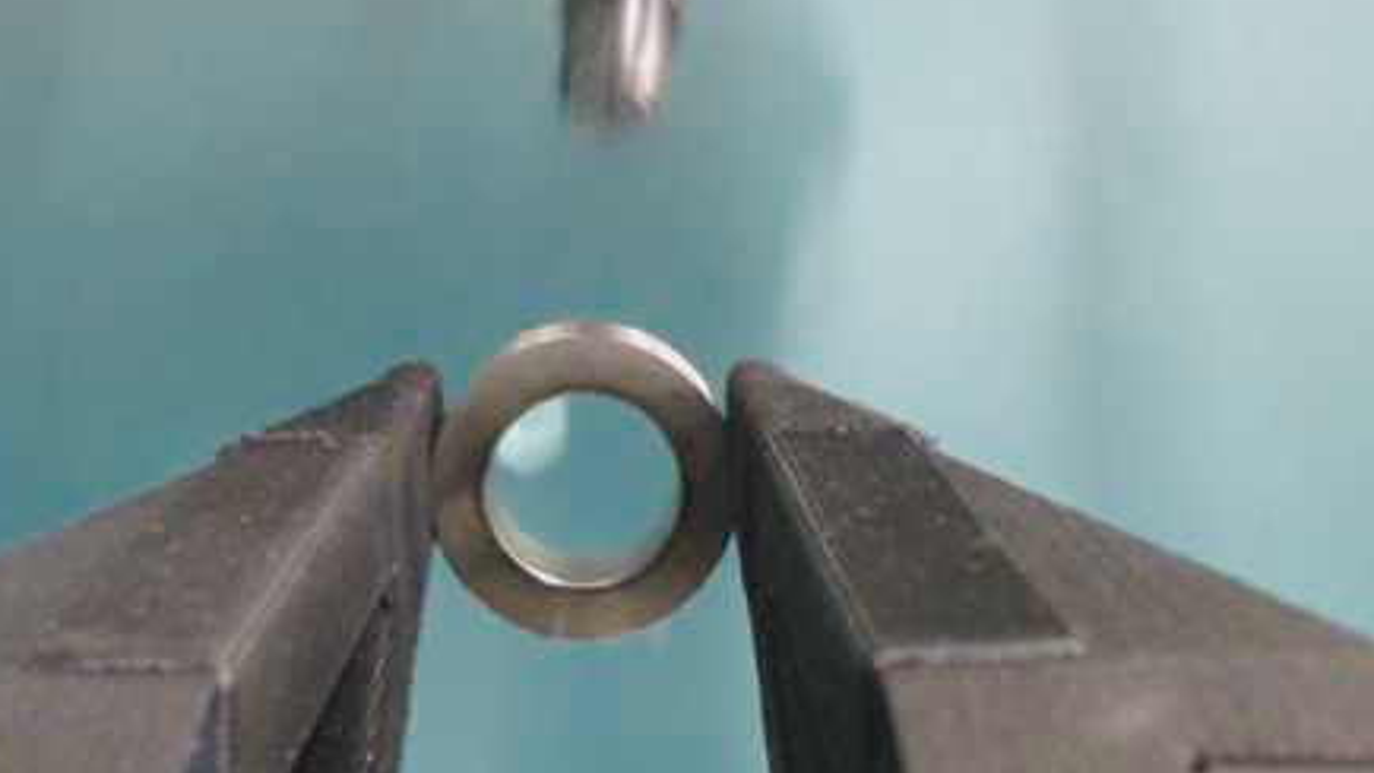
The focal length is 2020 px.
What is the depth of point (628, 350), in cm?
15.1
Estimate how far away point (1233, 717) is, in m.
0.075
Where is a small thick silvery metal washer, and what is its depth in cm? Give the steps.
Pixel: (555, 590)
Opposite edges: (582, 321), (582, 638)
Size in the image = 638 - 321 = 317 px
Actual size ≈ 2.4 cm
Depth = focal length × actual size / size in the image = 2020 × 2.4 / 317 = 15.3 cm
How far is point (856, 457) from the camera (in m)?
0.118
